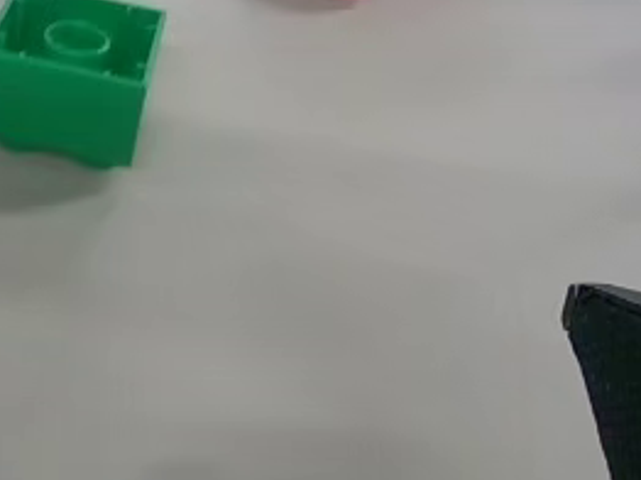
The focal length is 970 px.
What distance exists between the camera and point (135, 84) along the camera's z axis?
18.1cm

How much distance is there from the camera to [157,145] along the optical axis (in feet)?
0.678

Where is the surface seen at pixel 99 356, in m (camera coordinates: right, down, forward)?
(-0.037, 0.019, 0.157)

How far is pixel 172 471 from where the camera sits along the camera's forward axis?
0.143m

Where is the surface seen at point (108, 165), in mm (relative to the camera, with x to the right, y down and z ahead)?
(-43, -15, 193)

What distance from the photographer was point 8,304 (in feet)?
0.524

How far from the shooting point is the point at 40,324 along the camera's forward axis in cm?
15.8

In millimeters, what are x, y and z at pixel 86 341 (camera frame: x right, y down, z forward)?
(-39, 17, 159)

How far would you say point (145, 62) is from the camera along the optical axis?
7.77 inches

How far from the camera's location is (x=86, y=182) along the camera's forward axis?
7.52 inches

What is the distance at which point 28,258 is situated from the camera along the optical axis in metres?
0.170

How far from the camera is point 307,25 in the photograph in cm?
26.7
